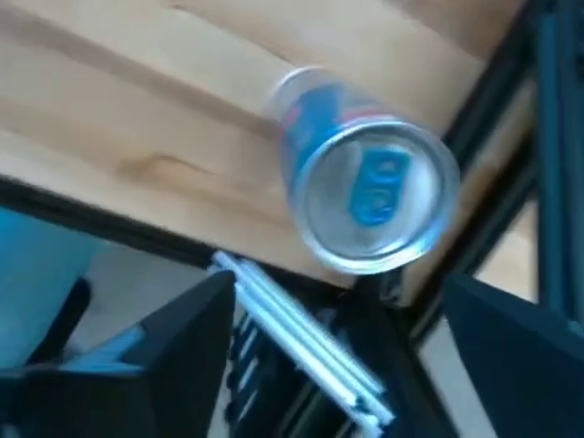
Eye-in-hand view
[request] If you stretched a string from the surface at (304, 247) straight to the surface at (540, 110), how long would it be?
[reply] 6.7 in.
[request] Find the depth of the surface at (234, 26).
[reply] 8.7 in.
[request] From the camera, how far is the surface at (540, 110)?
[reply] 7.2 in.
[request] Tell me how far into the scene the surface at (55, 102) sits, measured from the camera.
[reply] 9.2 in.
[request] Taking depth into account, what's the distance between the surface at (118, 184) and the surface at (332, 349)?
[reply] 6.8 in.
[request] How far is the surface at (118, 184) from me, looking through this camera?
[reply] 10.2 in.
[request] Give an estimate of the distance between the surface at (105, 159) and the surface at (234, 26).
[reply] 4.5 in.
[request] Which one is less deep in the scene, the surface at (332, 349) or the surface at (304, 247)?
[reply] The surface at (332, 349).
